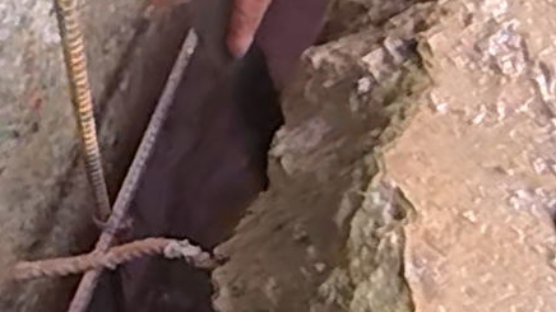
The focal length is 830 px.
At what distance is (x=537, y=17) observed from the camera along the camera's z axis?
400 mm

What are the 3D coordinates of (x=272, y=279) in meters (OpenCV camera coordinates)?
(-0.003, 0.060, 0.401)

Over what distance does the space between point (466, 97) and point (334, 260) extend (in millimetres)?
95

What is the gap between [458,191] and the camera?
35.8 centimetres

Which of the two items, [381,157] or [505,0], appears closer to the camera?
[381,157]

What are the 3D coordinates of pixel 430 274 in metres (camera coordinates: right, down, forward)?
(0.062, 0.048, 0.340)

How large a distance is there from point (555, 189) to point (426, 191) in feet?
0.177

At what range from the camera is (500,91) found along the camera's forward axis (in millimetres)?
381

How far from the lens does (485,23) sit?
40.0cm

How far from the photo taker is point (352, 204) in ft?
1.202

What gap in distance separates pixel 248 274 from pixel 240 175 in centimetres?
44.3

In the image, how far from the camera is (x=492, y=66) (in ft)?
1.271

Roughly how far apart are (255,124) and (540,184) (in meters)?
0.295

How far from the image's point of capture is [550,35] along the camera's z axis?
39.4 centimetres

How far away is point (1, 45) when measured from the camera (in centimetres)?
53.5

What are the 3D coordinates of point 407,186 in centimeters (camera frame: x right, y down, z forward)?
(5.5, 1.3, 35.9)

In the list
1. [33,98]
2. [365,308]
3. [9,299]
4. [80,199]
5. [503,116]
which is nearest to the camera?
[365,308]

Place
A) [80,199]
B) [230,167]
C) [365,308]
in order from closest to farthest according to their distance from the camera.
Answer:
[365,308] → [80,199] → [230,167]

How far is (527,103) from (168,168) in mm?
566

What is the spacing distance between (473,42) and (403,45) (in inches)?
1.32

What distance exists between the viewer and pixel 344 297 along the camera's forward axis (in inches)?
13.76

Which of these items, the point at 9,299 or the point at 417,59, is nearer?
the point at 417,59

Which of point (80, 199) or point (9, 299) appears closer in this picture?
point (9, 299)
